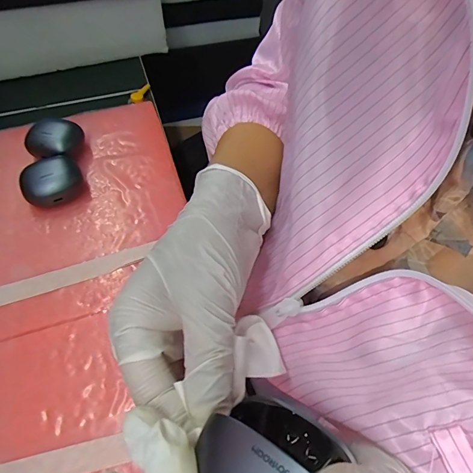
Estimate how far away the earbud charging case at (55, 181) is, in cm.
35.7
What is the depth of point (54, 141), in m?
0.37
